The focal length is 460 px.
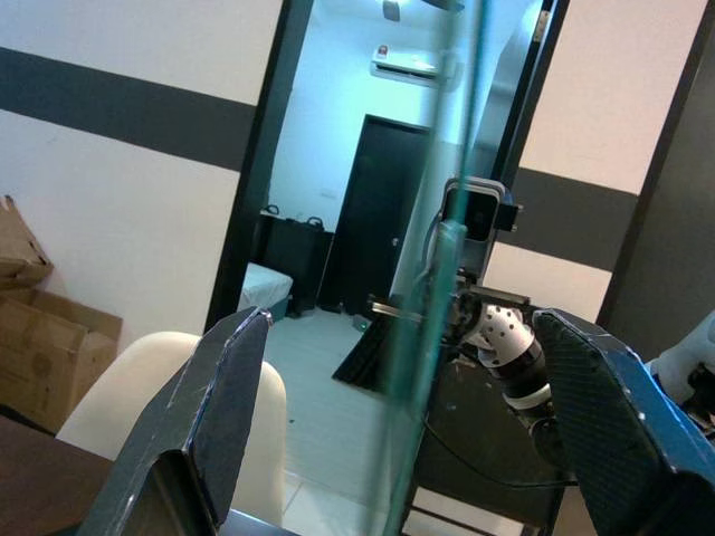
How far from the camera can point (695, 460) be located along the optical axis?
0.210 ft

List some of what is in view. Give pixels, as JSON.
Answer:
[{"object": "blurred bar", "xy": [431, 335]}]

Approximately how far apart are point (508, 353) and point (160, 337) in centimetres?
52.3

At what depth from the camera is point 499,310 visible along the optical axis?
1.252 ft

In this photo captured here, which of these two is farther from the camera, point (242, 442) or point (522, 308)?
point (522, 308)

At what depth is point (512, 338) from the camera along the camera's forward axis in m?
0.392

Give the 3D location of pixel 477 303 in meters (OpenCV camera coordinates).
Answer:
(0.095, 0.029, 0.369)

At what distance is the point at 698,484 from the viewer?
63mm

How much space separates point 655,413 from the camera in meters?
0.070

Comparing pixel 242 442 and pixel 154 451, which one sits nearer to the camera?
pixel 154 451

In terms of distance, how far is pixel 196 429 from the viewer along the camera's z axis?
68mm

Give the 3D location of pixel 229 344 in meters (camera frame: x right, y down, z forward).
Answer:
(-0.024, 0.014, 0.085)

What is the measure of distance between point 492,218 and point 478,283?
2.27 inches

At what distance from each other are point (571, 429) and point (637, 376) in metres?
0.021

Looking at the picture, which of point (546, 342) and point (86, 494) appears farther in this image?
point (86, 494)

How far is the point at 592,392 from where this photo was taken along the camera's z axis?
8.3 centimetres

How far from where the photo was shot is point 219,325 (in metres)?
0.092
